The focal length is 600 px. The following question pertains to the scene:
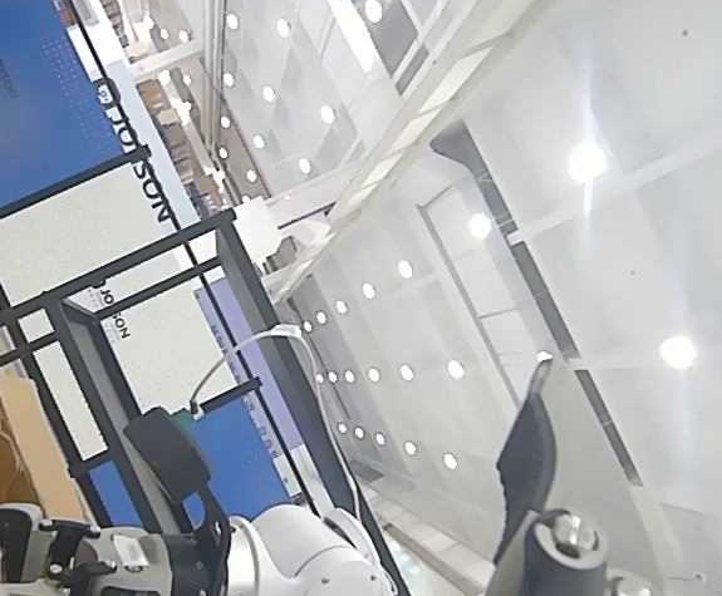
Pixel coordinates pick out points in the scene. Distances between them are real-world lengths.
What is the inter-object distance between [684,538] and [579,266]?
8.538 ft

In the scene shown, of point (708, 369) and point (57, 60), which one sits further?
point (708, 369)

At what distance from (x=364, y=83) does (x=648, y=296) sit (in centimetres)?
311.4

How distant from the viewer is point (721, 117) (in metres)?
4.50

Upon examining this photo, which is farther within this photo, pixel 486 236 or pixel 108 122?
pixel 486 236

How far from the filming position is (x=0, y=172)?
302.2 cm

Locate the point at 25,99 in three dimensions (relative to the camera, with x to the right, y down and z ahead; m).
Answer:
(-1.822, -1.107, 3.084)

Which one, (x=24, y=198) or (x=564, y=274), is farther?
(x=564, y=274)

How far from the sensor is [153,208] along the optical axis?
3193 millimetres

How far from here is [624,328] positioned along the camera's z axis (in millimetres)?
5556

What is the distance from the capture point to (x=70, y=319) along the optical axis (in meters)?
1.02

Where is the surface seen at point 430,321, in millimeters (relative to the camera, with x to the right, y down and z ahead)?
(745, 269, 6885)

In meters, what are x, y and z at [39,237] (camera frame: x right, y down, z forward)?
(-1.730, -0.340, 3.039)

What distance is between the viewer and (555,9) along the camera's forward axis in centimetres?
504.9

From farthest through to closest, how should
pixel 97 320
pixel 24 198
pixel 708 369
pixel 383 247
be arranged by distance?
pixel 383 247, pixel 708 369, pixel 24 198, pixel 97 320

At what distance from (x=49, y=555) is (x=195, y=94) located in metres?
6.17

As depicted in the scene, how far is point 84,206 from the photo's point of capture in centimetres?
310.7

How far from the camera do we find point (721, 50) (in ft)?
14.33

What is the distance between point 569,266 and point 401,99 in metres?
2.14

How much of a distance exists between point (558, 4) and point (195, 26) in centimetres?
319.5

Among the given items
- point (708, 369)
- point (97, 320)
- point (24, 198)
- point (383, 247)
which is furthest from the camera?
point (383, 247)

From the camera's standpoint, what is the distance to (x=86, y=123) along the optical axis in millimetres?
3149

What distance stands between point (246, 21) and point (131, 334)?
13.101 feet
